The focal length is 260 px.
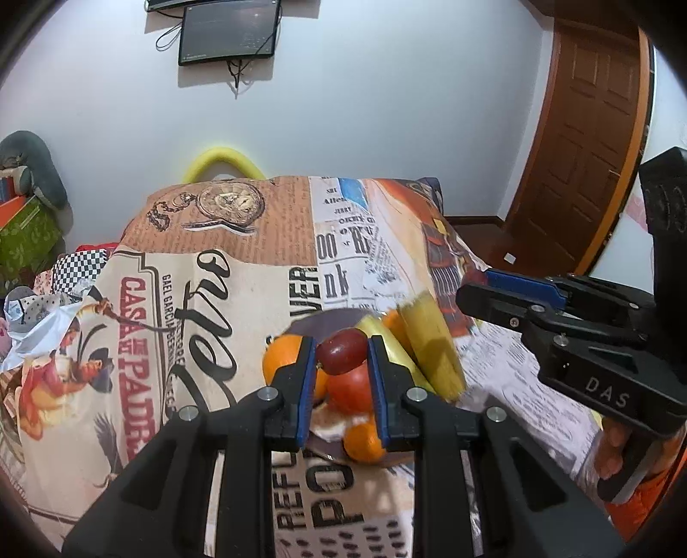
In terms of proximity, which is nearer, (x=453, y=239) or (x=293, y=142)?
(x=453, y=239)

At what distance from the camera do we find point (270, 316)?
31.1 cm

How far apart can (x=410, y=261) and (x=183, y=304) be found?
1.086 ft

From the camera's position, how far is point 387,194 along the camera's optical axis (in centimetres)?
52.3

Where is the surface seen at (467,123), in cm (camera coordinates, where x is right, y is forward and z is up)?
(77.0, 131.8, 95.9)

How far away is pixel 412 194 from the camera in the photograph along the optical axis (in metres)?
0.546

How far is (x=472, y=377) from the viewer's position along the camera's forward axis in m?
0.268

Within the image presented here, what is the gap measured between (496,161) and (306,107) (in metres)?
1.437

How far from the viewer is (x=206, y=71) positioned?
724 millimetres

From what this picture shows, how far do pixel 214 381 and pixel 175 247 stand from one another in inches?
8.67

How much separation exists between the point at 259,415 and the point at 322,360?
0.145 feet

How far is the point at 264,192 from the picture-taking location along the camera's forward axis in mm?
482

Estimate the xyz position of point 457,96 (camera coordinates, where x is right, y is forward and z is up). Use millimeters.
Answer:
(659, 1173, 1054)

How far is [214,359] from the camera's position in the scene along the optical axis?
0.797ft

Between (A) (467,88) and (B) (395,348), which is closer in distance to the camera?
(B) (395,348)

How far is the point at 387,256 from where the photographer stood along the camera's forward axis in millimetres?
414

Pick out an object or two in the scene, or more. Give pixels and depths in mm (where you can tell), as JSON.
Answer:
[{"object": "small dark red grape", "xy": [342, 351], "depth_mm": 111}, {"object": "red tomato", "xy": [352, 388], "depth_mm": 185}, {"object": "screen", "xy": [229, 28]}, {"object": "printed newspaper-style cloth", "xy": [206, 300], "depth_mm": 279}, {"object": "brown door", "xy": [588, 142]}, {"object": "dark plate", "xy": [324, 323], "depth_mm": 297}]

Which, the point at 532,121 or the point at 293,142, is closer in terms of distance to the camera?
the point at 293,142
